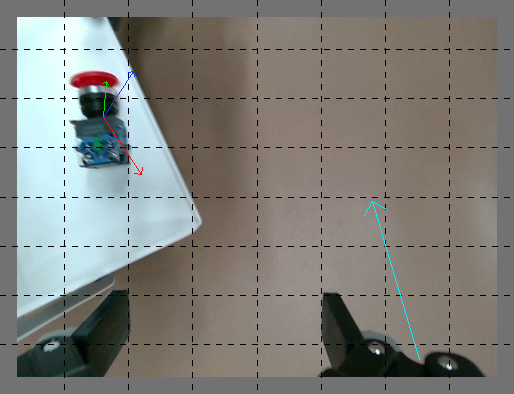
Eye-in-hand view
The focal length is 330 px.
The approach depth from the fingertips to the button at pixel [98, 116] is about 5.0 in.
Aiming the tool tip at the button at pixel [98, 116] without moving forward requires 4.6 in to the left and 4.0 in up.
